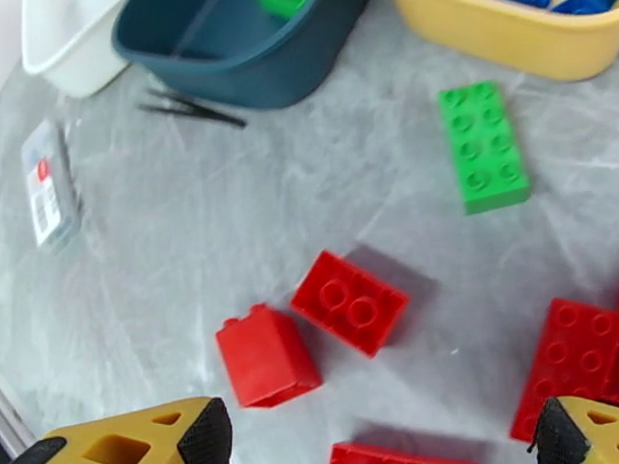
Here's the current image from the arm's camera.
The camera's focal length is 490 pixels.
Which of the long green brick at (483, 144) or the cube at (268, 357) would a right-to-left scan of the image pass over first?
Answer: the long green brick
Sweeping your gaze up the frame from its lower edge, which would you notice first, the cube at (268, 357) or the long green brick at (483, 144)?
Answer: the cube
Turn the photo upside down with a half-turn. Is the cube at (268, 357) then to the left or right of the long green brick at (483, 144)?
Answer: right
